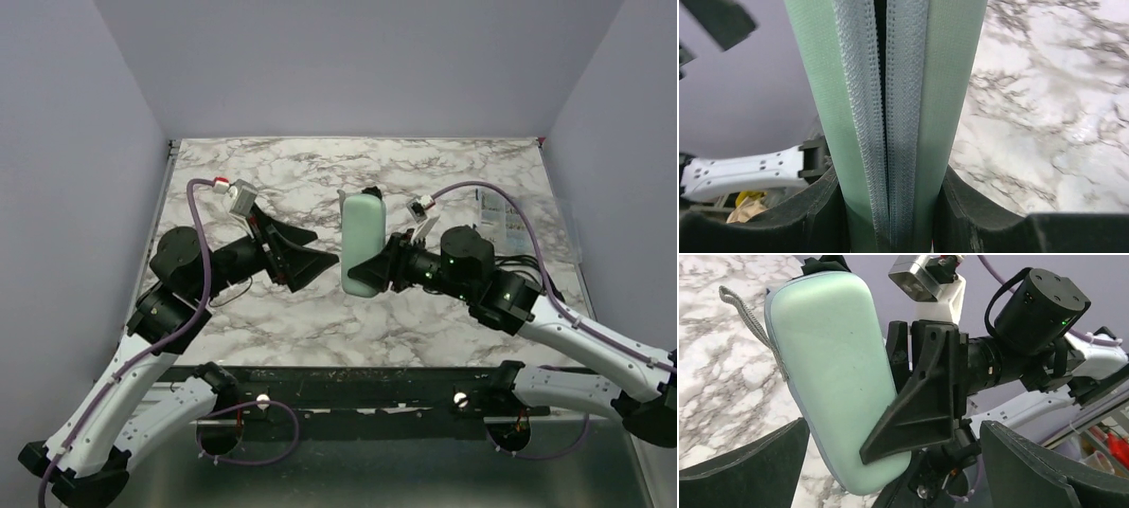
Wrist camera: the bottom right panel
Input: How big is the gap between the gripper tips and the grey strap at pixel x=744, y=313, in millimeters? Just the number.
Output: 139
